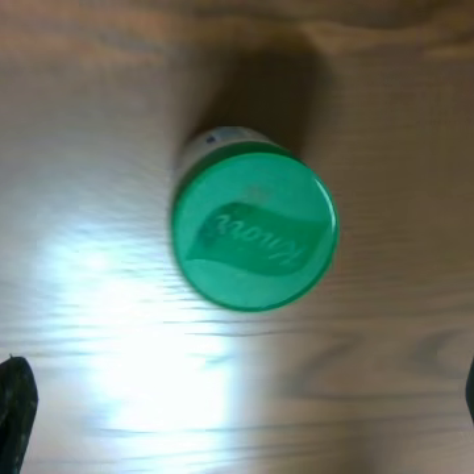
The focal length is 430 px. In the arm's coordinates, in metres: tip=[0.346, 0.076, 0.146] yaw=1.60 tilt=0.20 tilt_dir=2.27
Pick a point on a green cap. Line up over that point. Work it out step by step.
Green cap: at (254, 217)
Where the gripper would land: (214, 271)
Offset right in the image: about 0.016 m
Offset up in the image: about 0.020 m
Image right, in the arm's axes = (cos(yaw), sin(yaw)) = (cos(1.60), sin(1.60)) = (-0.029, 1.000)
Image up, in the arm's axes = (-sin(yaw), cos(yaw)) = (-1.000, -0.029)
Move = offset right * image right + offset up * image up = 0.016 * (-0.029, 1.000) + 0.020 * (-1.000, -0.029) = (-0.020, 0.015) m
Target = tip + move = (0.346, 0.076) + (-0.020, 0.015) = (0.326, 0.091) m
Length of the move = sqrt((-0.020)^2 + 0.015^2) = 0.025 m
Lined up before moving (within 0.02 m)? 0.025 >= 0.02, so no
